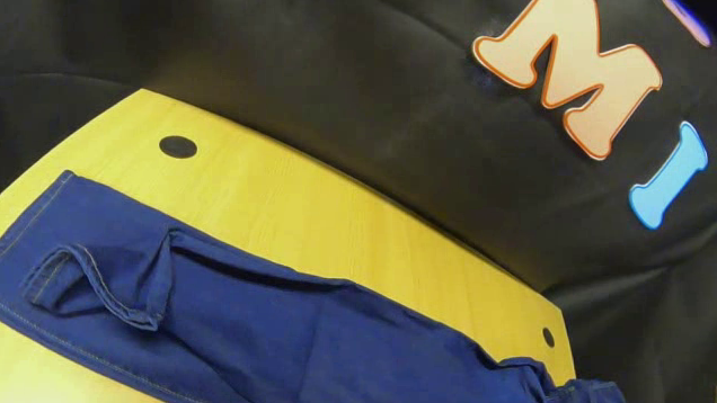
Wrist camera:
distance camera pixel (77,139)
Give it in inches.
About 13.7 inches from the camera.

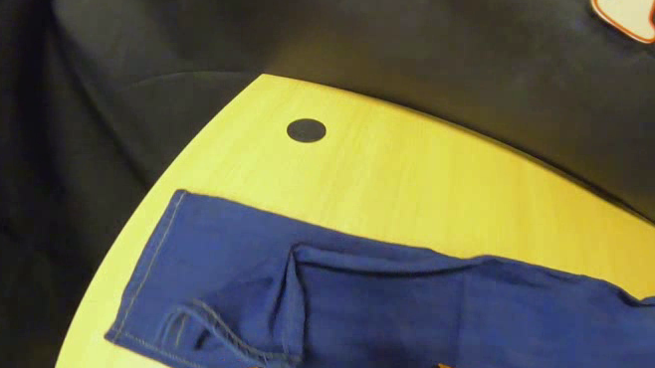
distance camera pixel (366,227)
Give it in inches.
About 12.8 inches from the camera.

